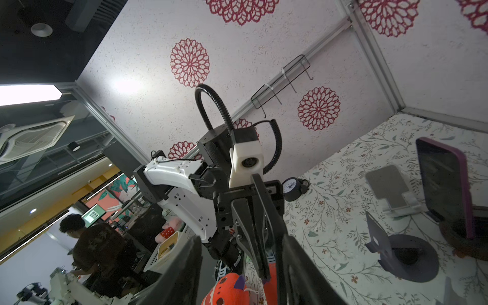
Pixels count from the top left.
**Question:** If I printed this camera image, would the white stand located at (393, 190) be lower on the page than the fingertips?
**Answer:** no

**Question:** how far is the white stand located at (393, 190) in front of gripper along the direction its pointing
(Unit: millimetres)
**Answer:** 234

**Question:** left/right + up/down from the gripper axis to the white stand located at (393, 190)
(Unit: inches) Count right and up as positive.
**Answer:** [13.4, -6.4]

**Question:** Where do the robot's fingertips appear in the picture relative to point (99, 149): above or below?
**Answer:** below

